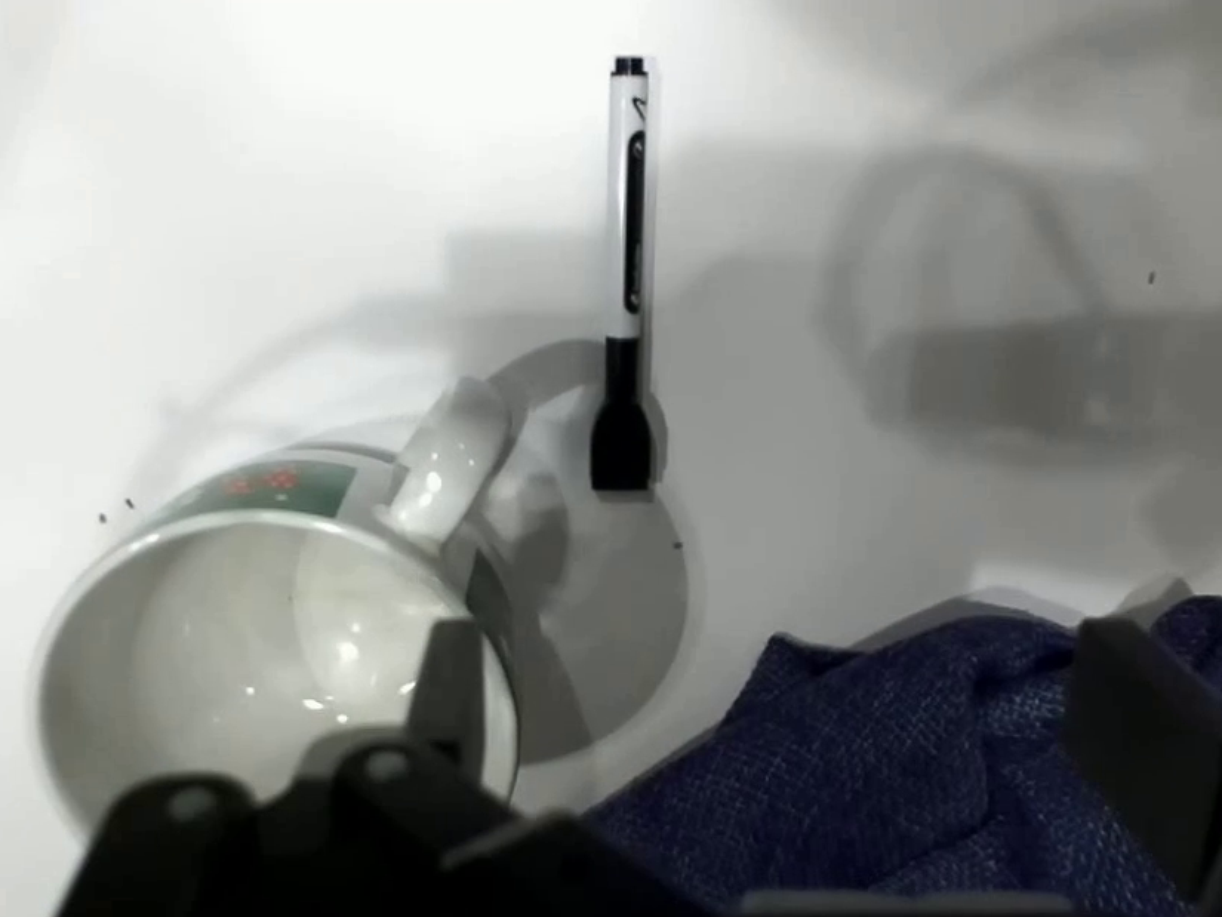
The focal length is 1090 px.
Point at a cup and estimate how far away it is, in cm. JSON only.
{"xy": [234, 639], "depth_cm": 30.8}
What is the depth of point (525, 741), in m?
0.36
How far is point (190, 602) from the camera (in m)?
0.29
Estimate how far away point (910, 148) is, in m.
0.30
